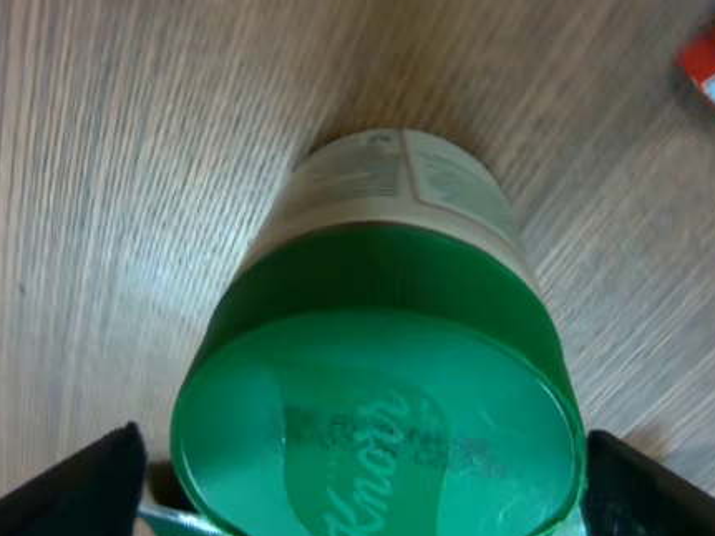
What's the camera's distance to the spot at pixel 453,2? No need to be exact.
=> About 128 mm.
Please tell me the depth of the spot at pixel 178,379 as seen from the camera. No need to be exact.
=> About 202 mm from the camera.
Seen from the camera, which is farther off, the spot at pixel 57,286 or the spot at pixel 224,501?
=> That's the spot at pixel 57,286.
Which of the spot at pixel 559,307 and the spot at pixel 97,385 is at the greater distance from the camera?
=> the spot at pixel 97,385
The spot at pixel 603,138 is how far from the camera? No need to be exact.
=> Its depth is about 140 mm.
